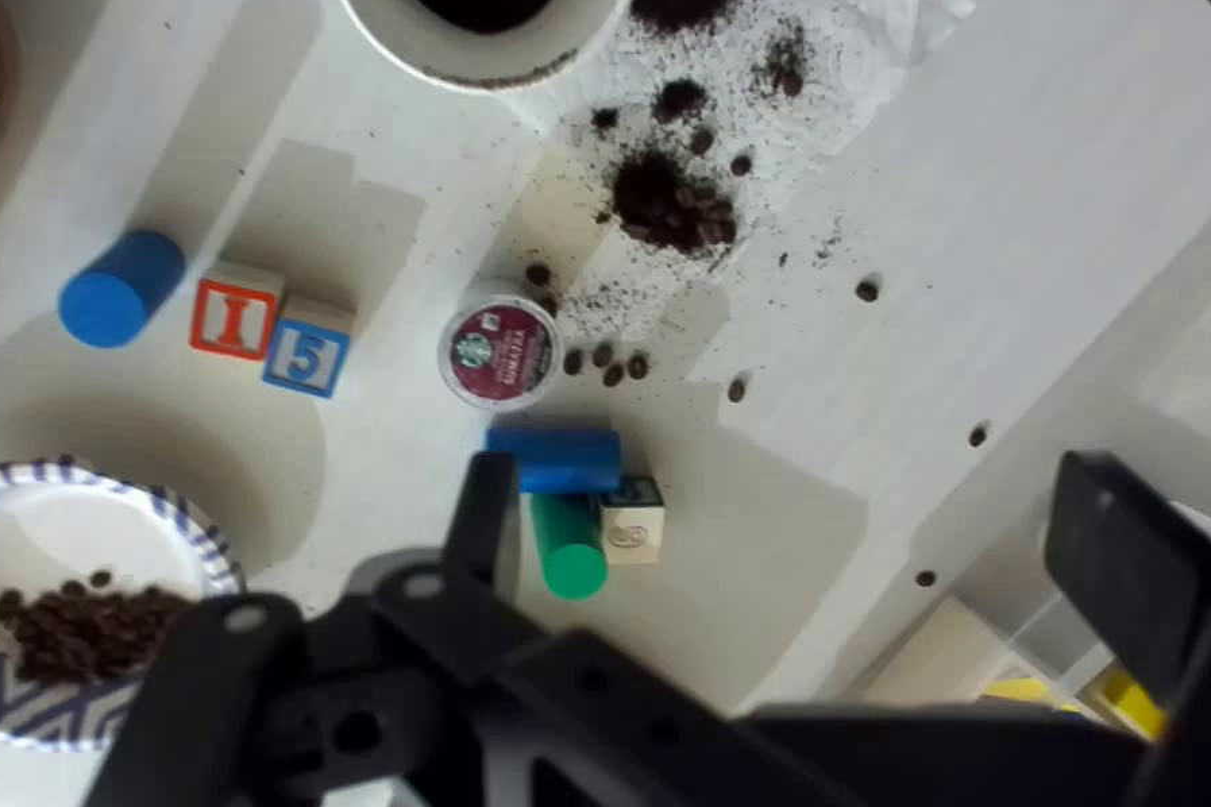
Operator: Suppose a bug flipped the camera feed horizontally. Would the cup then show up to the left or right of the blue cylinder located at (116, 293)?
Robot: left
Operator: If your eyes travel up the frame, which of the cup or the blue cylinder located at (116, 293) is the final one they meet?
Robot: the cup
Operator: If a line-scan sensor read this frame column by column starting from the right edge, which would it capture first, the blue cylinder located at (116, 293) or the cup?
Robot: the cup
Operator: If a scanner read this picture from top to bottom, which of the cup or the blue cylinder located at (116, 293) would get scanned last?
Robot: the blue cylinder
